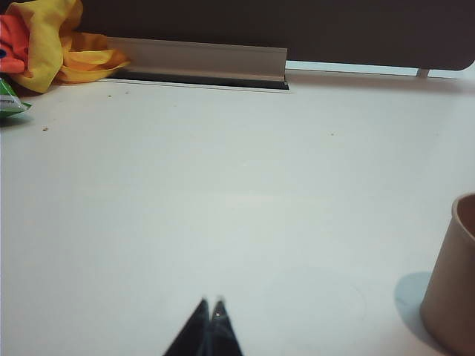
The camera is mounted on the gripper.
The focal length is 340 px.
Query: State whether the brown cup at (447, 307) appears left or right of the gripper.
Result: From what I can see, right.
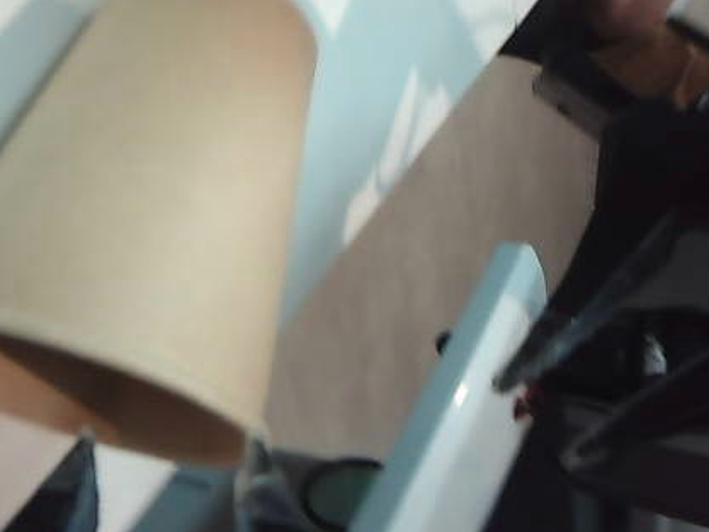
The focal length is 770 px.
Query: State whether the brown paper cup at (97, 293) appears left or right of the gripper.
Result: From what I can see, left.
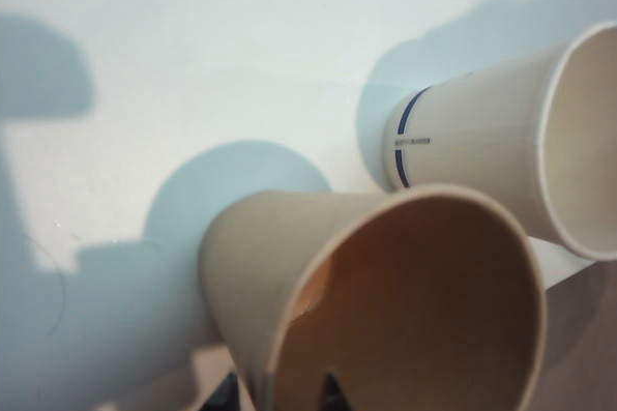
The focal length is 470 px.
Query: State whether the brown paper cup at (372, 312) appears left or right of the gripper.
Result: From what I can see, right.
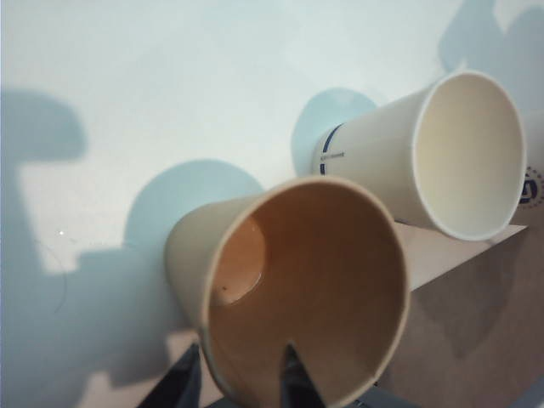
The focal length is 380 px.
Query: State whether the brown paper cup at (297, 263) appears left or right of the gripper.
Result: From what I can see, right.
